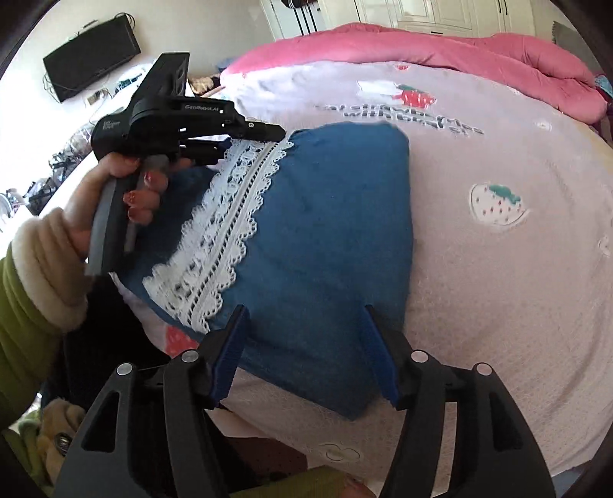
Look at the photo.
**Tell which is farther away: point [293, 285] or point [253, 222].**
point [253, 222]

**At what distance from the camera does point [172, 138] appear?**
15.0 cm

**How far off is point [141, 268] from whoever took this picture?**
18.0 cm

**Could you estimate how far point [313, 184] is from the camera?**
16.3 cm

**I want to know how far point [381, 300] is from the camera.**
11.5 cm

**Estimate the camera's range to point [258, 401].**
13.0 cm

